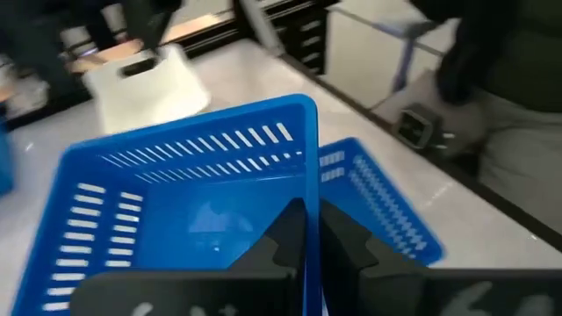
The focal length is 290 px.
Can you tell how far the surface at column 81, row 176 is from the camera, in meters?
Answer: 0.179 meters
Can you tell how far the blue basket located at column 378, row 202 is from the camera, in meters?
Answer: 0.316 meters
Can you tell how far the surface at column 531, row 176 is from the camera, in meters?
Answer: 0.560 meters
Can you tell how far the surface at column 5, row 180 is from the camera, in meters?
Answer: 0.397 meters
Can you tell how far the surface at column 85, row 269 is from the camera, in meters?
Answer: 0.172 meters
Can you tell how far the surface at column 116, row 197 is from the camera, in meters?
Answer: 0.196 meters
